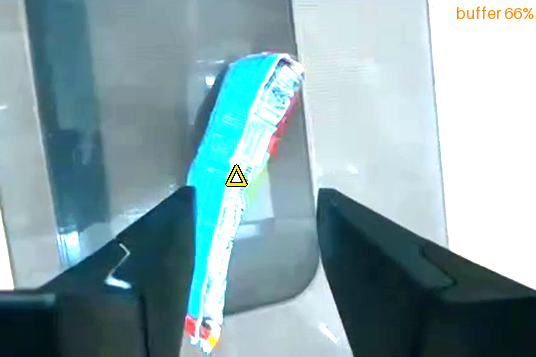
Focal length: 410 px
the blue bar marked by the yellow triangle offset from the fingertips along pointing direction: 5.3 cm.
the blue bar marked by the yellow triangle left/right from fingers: Left: 0.4 cm.
